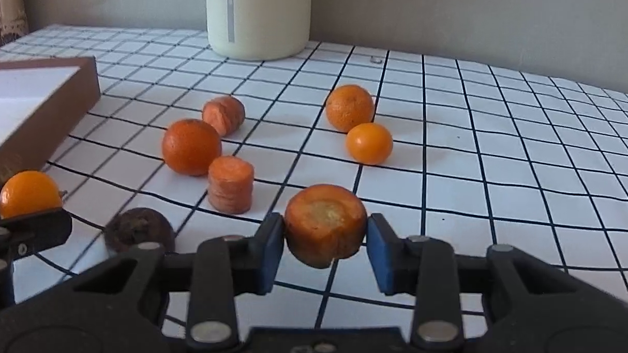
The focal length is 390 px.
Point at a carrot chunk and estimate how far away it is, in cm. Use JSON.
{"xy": [325, 225], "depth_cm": 12.7}
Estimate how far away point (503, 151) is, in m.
0.313
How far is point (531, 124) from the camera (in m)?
0.359
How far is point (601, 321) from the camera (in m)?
0.050
